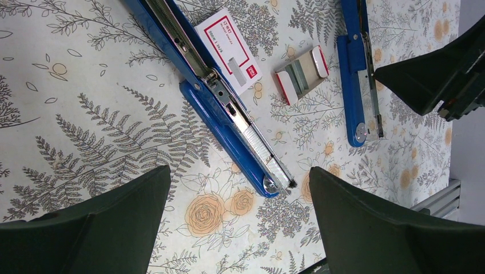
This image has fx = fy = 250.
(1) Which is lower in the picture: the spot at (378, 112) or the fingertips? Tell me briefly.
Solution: In the picture, the fingertips appear lower than the spot at (378, 112).
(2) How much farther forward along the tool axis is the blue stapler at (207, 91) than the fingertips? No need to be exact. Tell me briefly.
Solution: About 0.07 metres along the axis.
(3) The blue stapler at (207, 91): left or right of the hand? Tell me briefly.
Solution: Pretty sure it's left.
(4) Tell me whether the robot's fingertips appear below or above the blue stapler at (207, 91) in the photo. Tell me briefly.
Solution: In the photo, the robot's fingertips are below the blue stapler at (207, 91).
